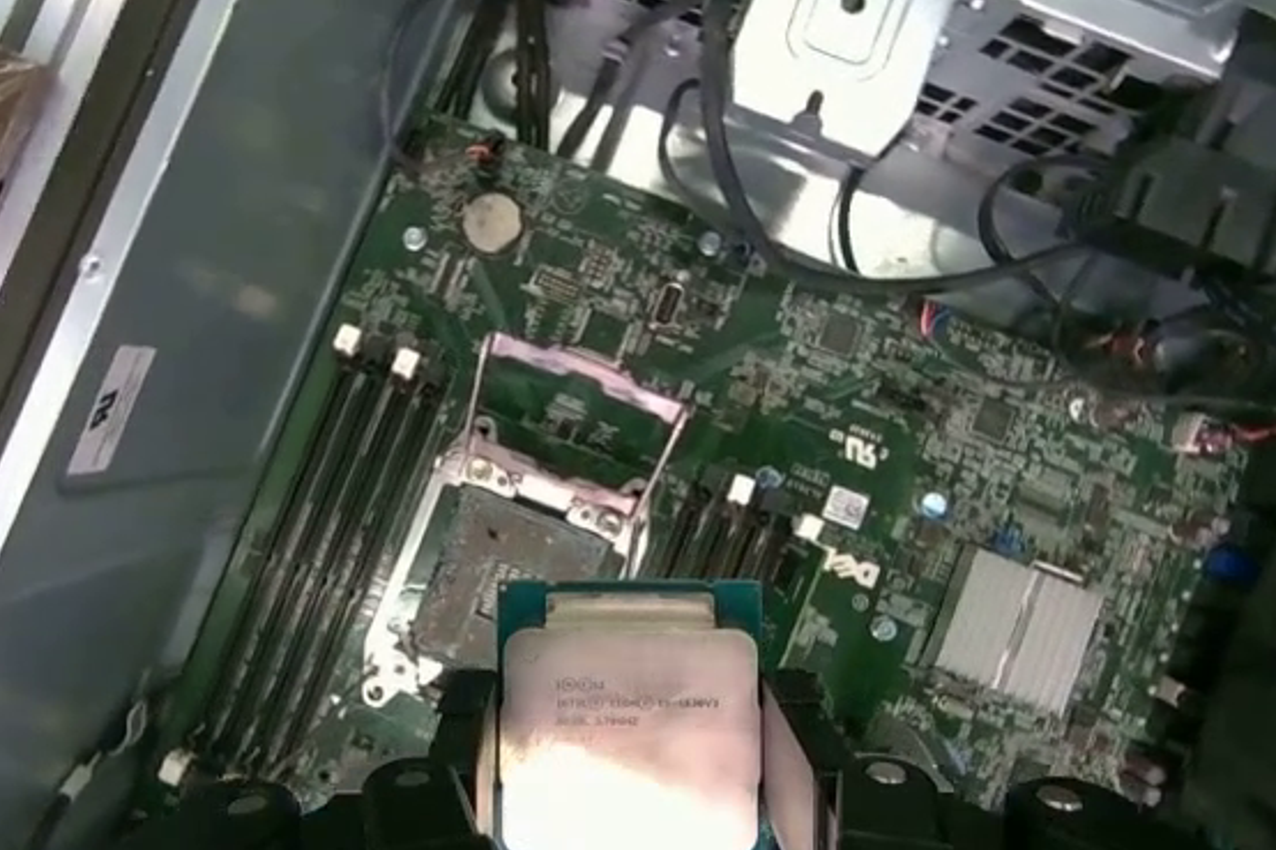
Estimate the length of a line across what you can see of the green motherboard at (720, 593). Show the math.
True size ≈ 29.7 cm
Opposite edges: (287, 421), (1122, 753)
Apparent size = √((1122 - 287)² + (753 - 421)²) = 899 px
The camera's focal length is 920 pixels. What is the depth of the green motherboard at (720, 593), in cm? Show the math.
Depth = focal length × true size / apparent size = 920 × 29.7 / 899 = 30.4 cm
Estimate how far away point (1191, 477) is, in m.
0.302
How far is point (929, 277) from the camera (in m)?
0.299
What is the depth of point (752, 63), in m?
0.231
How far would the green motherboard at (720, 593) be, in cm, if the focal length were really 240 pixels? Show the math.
Depth = focal length × true size / apparent size = 240 × 29.7 / 899 = 7.9 cm
